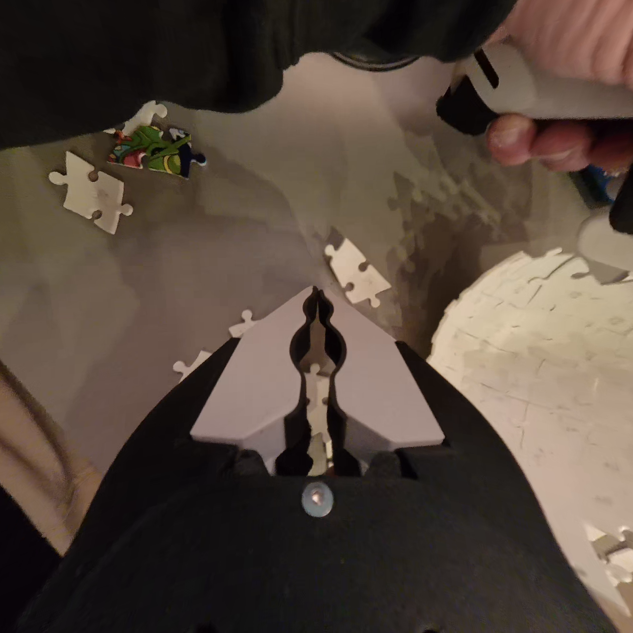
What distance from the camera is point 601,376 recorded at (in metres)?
0.140

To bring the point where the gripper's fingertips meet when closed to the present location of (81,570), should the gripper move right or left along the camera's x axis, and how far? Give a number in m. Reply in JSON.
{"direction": "left", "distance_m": 0.039}

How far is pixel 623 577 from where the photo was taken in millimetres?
184

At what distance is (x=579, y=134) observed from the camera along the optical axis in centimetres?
10.7

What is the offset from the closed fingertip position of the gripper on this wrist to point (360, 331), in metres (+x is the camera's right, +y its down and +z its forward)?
(0.016, 0.020, -0.053)

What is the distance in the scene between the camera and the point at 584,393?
14.2cm

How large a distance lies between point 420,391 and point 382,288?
0.090m

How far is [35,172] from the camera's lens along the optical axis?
5.25 inches

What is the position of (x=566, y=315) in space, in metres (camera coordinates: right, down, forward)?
(0.132, -0.001, 0.140)

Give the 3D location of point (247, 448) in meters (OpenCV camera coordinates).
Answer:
(-0.016, 0.031, 0.062)

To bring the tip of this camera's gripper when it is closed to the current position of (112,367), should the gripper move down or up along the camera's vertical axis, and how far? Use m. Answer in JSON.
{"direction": "down", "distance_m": 0.042}

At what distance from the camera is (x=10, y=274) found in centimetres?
13.5

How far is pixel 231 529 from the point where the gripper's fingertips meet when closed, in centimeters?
12.0

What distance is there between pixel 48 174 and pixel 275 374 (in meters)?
0.161

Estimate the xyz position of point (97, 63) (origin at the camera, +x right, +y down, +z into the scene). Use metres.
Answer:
(-0.056, -0.065, 0.068)

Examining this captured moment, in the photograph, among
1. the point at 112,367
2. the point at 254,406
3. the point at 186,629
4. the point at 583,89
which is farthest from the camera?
the point at 112,367

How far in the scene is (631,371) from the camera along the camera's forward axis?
0.133m

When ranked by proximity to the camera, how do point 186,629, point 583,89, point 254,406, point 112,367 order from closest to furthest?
point 186,629 < point 254,406 < point 583,89 < point 112,367

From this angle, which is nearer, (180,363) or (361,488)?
(361,488)

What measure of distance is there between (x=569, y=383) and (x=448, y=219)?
113 mm

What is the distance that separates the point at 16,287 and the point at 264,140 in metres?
0.150

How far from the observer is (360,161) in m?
0.152

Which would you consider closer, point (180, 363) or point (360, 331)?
point (360, 331)

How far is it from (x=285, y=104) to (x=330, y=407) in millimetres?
160

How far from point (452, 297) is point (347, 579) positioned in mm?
155

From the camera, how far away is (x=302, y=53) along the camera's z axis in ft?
0.288
